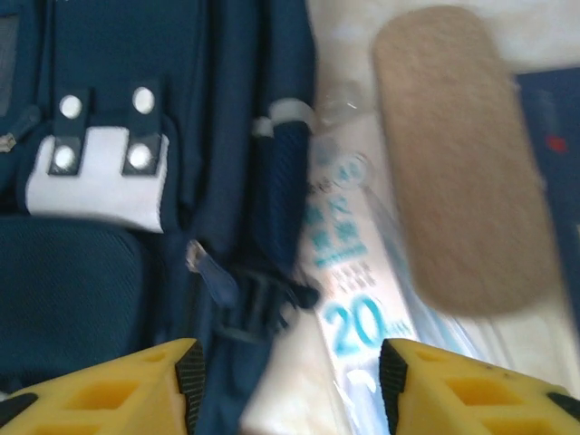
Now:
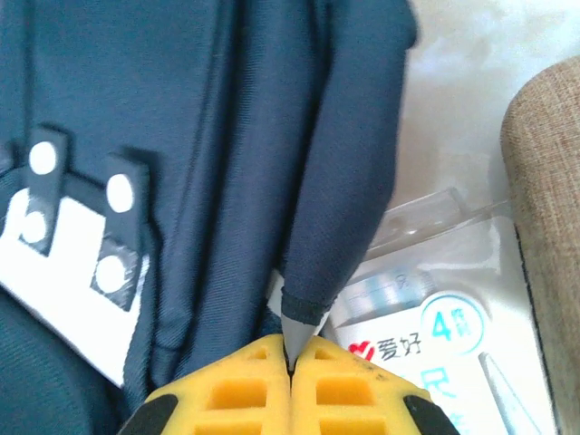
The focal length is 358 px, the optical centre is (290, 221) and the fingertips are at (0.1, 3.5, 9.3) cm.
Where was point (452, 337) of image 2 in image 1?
[349, 179]
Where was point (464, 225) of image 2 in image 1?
[357, 117]
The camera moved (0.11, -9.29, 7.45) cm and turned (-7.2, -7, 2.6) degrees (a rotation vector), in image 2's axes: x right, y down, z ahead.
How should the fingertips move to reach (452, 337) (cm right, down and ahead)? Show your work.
Match in image 1: (349, 179)
Lens distortion: small
Corrected for the turn = (349, 179) rotated by (7.2, 7, -2.6) degrees = (394, 127)
Parallax in y = 127 − 337 = -210 px
Pixels from centre = 127 − 221 = -94 px
Depth = (focal length × move down − pixels from centre × move ahead) / parallax = (358 × (-9.29) − (-94) × 7.45) / (-210) = (-3325.82 − (-700.3)) / (-210) = -2625.52 / (-210) = 12.5 cm
Right of the camera = (x − centre x) × depth / focal length = (452 − 290) × 12.5 / 358 = 5.7 cm
Down from the camera = (y − centre y) × depth / focal length = (337 − 221) × 12.5 / 358 = 4.1 cm
From the fingertips = (right, down, depth) − fingertips = (5.7, 4.1, 12.5) − (0.1, 3.5, 9.3) = (5.6, 0.6, 3.2) cm
Between the fingers? no
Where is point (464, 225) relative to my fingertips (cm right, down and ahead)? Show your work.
Match in image 1: (357, 117)
Lens distortion: small
Corrected for the turn = (357, 117) rotated by (7.2, 7, -2.6) degrees = (402, 58)
Parallax in y = 58 − 225 = -167 px
Pixels from centre = 58 − 221 = -163 px
Depth = (focal length × move down − pixels from centre × move ahead) / parallax = (358 × (-9.29) − (-163) × 7.45) / (-167) = (-3325.82 − (-1214.35)) / (-167) = -2111.47 / (-167) = 12.6 cm
Right of the camera = (x − centre x) × depth / focal length = (464 − 290) × 12.6 / 358 = 6.1 cm
Down from the camera = (y − centre y) × depth / focal length = (225 − 221) × 12.6 / 358 = 0.1 cm
From the fingertips = (right, down, depth) − fingertips = (6.1, 0.1, 12.6) − (0.1, 3.5, 9.3) = (6.0, -3.4, 3.3) cm
Between the fingers? no
